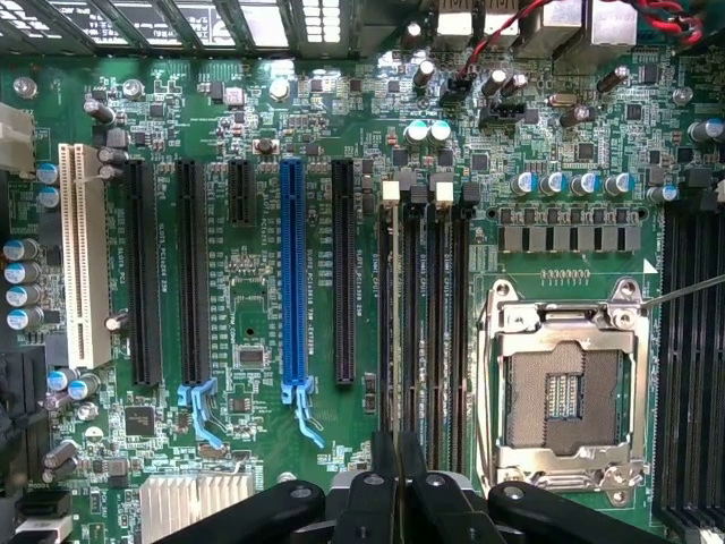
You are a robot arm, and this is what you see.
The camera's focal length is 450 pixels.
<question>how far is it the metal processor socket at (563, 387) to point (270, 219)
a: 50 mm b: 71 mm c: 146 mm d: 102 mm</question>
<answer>c: 146 mm</answer>
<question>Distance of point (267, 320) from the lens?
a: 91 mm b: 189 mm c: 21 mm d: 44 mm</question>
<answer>b: 189 mm</answer>
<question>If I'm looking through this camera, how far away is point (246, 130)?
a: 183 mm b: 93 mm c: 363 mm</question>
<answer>a: 183 mm</answer>
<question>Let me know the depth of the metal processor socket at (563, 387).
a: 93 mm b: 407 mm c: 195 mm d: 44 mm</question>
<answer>c: 195 mm</answer>
